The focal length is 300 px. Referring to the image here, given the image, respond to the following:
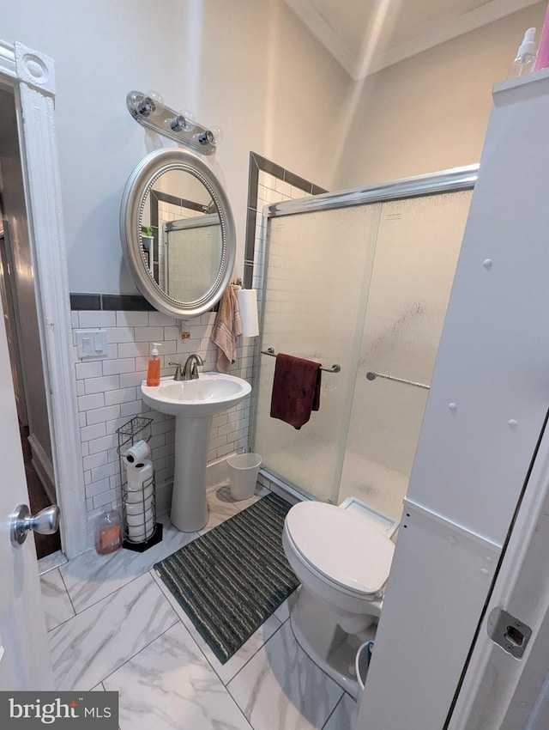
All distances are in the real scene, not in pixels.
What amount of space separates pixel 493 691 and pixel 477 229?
2.18 feet

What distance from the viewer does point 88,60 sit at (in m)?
1.15

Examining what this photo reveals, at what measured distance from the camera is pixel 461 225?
4.24 feet

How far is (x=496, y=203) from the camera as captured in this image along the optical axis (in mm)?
441

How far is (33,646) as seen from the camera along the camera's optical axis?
2.01ft

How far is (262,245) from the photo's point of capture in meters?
1.94

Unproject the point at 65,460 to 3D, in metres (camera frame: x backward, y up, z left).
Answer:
(-1.35, -0.43, 0.93)

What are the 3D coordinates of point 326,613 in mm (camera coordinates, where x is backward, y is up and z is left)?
(-1143, -936, -196)

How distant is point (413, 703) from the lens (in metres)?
0.62

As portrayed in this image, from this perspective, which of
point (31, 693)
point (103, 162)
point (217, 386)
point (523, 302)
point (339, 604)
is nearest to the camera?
point (523, 302)

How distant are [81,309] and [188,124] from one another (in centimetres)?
99

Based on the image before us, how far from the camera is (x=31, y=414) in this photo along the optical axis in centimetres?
242

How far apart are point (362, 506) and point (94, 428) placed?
4.62ft

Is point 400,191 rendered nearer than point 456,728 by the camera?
No

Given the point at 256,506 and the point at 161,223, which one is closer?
the point at 161,223

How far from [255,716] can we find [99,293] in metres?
1.66

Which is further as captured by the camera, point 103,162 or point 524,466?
point 103,162

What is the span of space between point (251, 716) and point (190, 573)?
582mm

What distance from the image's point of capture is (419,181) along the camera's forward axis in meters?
1.32

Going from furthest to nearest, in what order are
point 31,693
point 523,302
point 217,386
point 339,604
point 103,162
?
point 217,386, point 103,162, point 339,604, point 31,693, point 523,302

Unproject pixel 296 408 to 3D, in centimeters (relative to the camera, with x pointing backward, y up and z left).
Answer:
(-180, -26, -13)

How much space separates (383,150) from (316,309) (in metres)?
1.22

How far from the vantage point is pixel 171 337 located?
1621 millimetres
